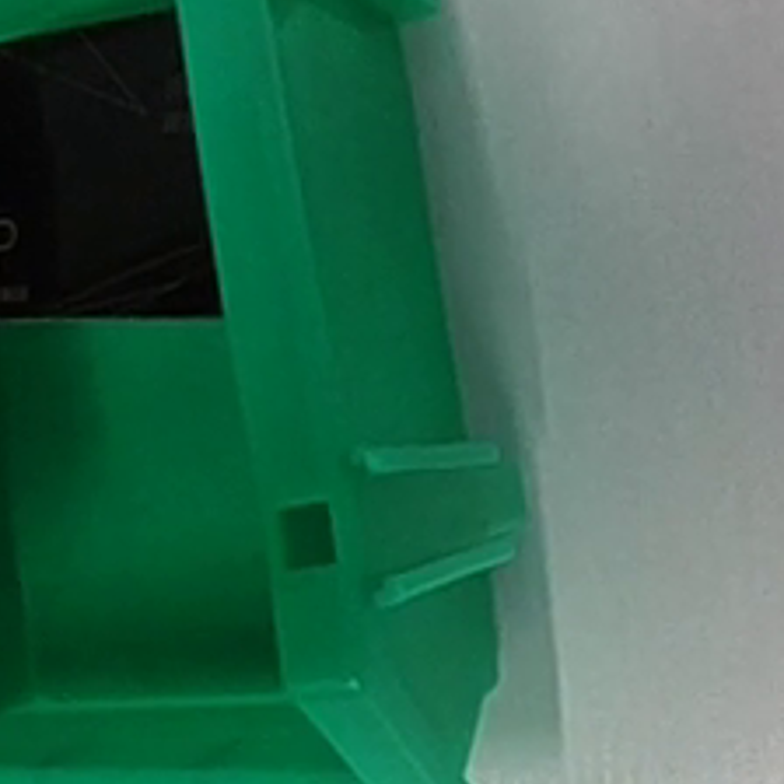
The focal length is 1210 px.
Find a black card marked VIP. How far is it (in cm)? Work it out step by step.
Pixel: (54, 204)
Edges: (69, 29), (69, 320)
Span in the image = 320 - 29 = 291 px
Real span ≈ 5.4 cm
Depth = focal length * real span / span in the image = 1210 * 5.4 / 291 = 22.5 cm
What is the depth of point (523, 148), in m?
0.196
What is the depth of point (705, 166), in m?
0.179
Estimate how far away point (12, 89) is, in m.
0.220
